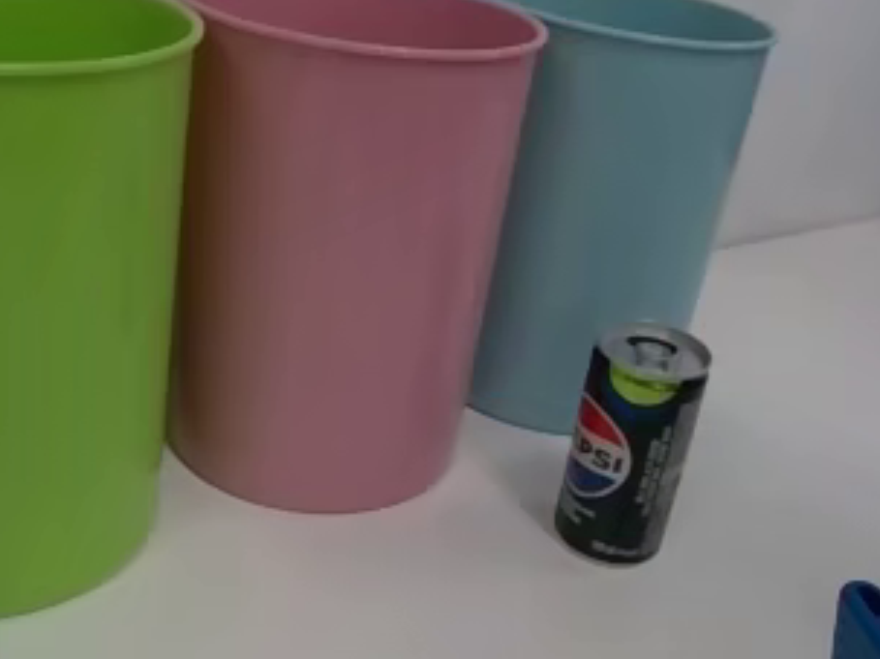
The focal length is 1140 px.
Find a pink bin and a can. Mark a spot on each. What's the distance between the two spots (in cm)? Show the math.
Pink bin: at (341, 187), depth ~ 46.1 cm
Can: at (637, 419), depth ~ 49.3 cm
Gap in the image plane ~ 15.9 cm
Depth gap = 49.3 - 46.1 = 3.2 cm
Straight-line distance = sqrt(gap in the image plane**2 + depth gap**2) = sqrt(15.9**2 + 3.2**2) = 16.2 cm
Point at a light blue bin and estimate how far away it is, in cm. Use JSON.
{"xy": [631, 129], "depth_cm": 55.8}
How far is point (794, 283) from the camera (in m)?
0.878
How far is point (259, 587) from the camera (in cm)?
48.3
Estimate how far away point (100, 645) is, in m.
0.436
